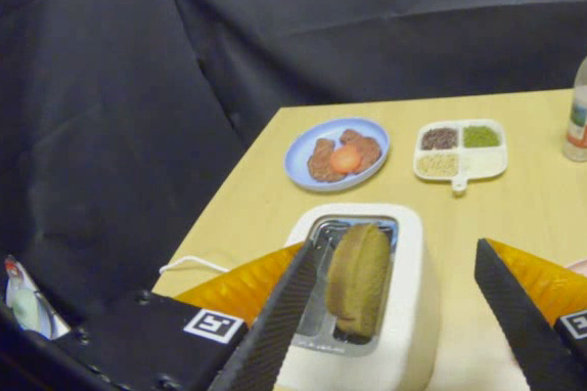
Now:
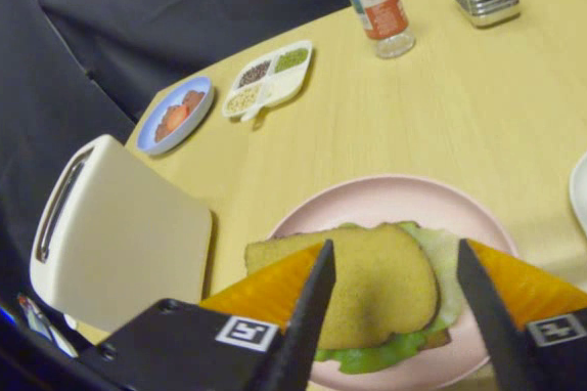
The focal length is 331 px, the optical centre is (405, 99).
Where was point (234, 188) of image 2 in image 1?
[448, 253]
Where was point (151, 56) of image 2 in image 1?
[279, 68]
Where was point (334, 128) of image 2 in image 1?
[546, 214]
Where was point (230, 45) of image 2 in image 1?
[375, 88]
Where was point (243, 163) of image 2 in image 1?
[453, 230]
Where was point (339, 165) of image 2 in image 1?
[557, 245]
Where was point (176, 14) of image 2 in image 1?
[328, 39]
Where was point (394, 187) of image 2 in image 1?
out of view
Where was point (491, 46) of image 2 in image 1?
out of view
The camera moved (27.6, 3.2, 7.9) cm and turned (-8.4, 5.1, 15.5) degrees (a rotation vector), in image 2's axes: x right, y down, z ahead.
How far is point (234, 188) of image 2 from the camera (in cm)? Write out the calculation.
Same point in image 1: (448, 253)
Lens distortion: too large to triangulate
Estimated depth ~ 34.1 cm
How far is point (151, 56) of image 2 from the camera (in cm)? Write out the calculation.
Same point in image 1: (279, 68)
Lens distortion: too large to triangulate
Estimated depth ~ 71.4 cm
